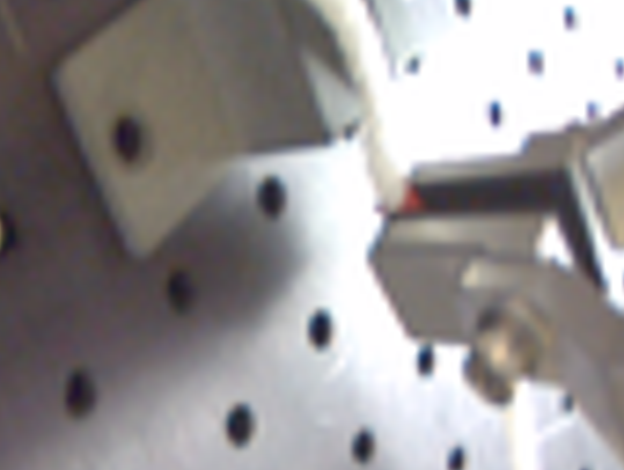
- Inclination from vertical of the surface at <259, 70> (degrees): 2
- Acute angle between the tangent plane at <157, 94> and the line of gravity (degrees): 89
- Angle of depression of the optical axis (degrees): 50
